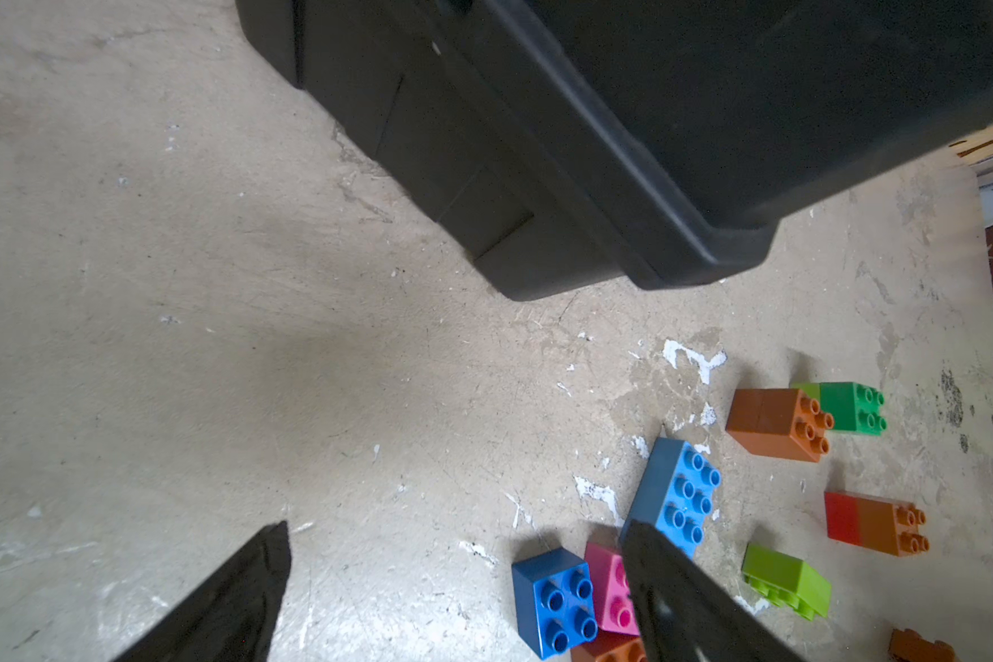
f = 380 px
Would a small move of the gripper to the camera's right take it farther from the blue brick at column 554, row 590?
no
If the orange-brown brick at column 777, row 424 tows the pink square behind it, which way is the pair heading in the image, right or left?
right
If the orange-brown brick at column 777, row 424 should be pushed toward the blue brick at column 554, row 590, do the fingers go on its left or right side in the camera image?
right
